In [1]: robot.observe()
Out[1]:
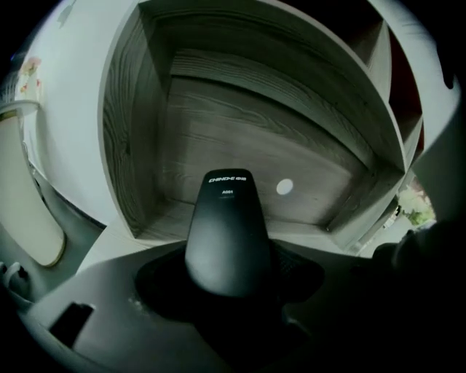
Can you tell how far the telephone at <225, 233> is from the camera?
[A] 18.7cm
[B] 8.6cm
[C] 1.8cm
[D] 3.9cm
B
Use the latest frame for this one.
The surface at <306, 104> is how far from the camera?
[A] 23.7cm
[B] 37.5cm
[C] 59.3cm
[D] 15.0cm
D
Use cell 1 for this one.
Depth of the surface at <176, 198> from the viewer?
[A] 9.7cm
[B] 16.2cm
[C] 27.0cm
C
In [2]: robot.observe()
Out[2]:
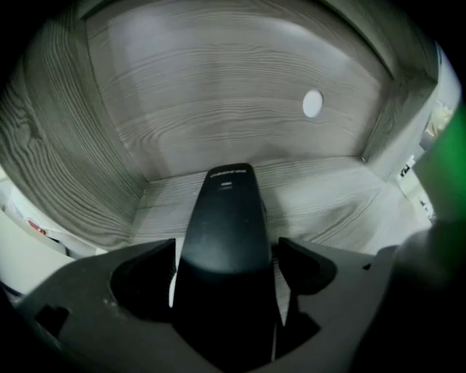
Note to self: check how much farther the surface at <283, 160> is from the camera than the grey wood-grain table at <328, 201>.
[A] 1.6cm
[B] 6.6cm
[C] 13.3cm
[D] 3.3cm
B
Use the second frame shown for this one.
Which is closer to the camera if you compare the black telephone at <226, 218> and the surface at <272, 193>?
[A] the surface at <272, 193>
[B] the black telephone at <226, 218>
B
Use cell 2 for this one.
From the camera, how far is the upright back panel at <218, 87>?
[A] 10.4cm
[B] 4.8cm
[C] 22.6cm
A
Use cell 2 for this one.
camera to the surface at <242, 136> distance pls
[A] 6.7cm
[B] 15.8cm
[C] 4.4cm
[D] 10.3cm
B
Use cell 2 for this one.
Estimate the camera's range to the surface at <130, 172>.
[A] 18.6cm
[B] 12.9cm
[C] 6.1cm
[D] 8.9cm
B
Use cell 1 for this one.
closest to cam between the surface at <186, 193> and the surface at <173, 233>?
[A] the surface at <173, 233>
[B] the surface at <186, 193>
A
